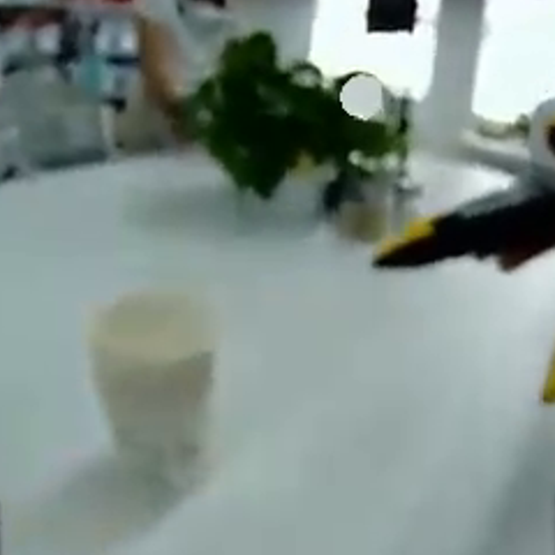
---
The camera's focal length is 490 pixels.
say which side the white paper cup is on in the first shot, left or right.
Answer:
Left
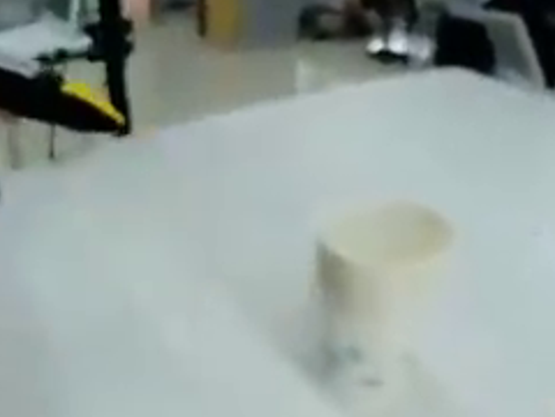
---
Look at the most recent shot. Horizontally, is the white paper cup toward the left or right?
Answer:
Right
